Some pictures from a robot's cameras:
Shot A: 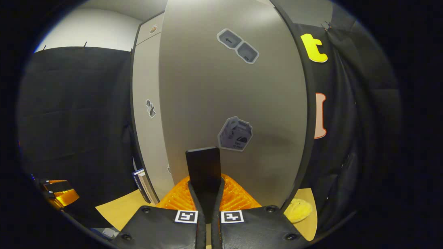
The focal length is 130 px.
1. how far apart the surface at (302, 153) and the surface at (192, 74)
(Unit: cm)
about 24.2 centimeters
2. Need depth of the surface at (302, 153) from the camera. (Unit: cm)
about 21.2 centimeters
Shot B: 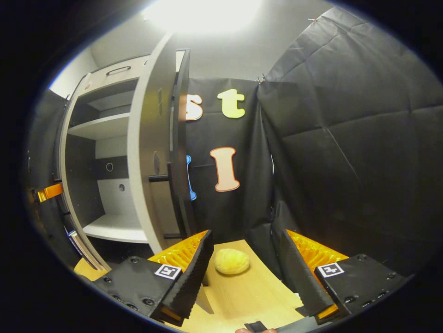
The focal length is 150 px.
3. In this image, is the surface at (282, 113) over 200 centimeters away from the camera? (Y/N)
N
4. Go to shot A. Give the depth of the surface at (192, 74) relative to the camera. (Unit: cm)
about 12.0 centimeters
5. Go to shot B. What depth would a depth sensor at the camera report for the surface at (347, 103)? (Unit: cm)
about 28.9 centimeters
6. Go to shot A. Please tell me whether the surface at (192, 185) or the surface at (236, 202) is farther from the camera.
the surface at (192, 185)
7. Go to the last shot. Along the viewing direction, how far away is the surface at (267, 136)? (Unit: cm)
about 91.1 centimeters
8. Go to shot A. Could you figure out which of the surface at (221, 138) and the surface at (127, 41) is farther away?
the surface at (127, 41)
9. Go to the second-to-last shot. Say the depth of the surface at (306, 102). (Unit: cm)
about 19.3 centimeters
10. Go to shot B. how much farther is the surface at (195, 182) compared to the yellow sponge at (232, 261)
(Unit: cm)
about 34.0 centimeters
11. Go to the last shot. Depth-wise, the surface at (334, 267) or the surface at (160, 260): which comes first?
the surface at (334, 267)
